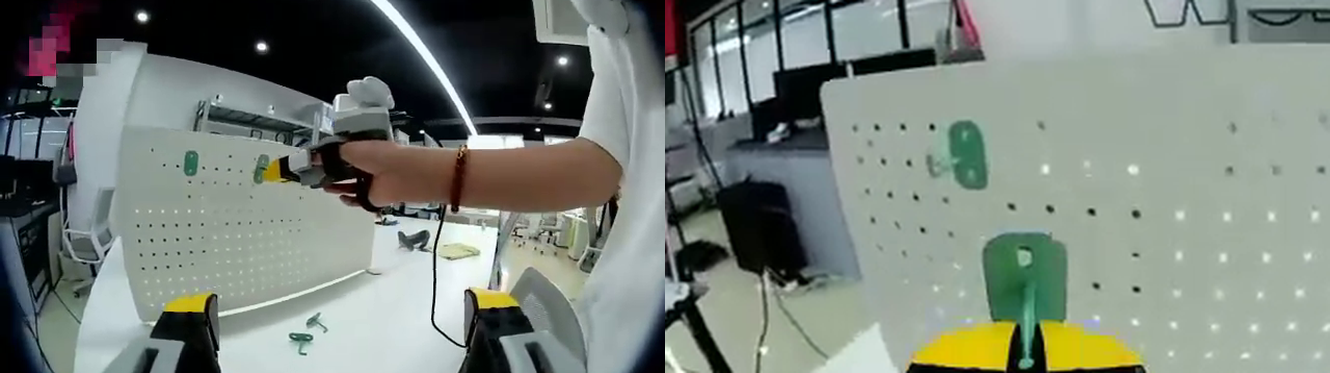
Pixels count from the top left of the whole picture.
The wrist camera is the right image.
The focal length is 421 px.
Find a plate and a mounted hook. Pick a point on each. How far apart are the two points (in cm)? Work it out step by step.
Plate: at (1297, 254), depth ≈ 19.2 cm
Mounted hook: at (965, 153), depth ≈ 26.4 cm
Difference in the image plane ≈ 19.7 cm
Depth difference = 26.4 - 19.2 = 7.2 cm
Total distance = √(difference in the image plane² + depth difference²) = √(19.7² + 7.2²) = 21.0 cm
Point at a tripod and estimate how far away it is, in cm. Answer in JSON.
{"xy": [719, 360], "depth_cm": 55.7}
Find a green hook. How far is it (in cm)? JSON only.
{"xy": [1024, 278], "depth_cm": 12.1}
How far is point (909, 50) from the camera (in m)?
3.469
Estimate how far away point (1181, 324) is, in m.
0.230
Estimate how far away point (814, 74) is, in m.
2.586
